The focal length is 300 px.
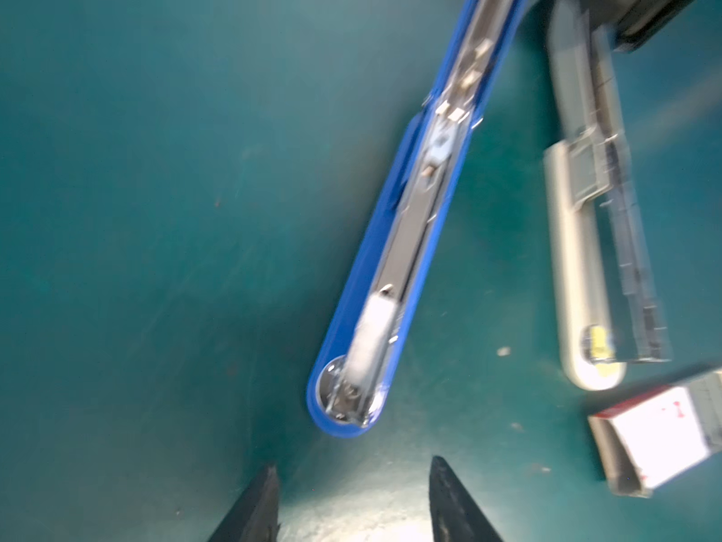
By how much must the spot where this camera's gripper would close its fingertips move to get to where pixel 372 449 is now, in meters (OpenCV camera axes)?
(0.009, 0.023, 0.049)

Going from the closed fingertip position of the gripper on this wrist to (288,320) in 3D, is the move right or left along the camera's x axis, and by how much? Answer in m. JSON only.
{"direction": "left", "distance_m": 0.032}

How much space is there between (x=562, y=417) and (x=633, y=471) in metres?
0.04

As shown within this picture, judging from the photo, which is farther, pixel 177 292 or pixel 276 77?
pixel 276 77

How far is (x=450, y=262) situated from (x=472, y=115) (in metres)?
0.07

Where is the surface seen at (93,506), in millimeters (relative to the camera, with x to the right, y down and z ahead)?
(-104, 85, 110)

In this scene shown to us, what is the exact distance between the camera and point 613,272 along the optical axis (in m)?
0.20

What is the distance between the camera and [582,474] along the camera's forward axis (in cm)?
16.5

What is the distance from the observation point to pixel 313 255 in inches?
6.17

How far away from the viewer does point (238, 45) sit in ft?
0.58

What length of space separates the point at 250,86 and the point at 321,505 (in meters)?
0.20

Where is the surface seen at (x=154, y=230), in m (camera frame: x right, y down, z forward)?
(-0.097, -0.018, 0.140)

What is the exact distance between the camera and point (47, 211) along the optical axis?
5.16 inches

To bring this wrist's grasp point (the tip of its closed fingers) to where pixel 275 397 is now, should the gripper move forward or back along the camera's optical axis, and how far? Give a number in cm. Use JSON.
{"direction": "forward", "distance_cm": 4.4}

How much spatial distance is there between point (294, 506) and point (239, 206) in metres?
0.13

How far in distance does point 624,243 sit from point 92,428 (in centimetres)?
27.4

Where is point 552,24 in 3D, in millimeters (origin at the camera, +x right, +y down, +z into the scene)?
(138, -166, 234)

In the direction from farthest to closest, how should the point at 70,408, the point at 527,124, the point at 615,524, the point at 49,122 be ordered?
the point at 527,124
the point at 615,524
the point at 49,122
the point at 70,408

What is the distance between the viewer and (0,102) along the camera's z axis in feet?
0.45

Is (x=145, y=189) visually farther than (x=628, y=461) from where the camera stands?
No

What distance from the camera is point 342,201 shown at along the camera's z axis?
16.8 centimetres

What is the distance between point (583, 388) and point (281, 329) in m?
0.18

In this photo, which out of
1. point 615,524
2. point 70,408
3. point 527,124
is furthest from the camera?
point 527,124

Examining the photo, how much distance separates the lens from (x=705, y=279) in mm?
226

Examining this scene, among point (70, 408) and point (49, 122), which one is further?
point (49, 122)

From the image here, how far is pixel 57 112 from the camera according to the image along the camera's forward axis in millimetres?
143

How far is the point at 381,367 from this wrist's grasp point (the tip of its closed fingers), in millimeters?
35
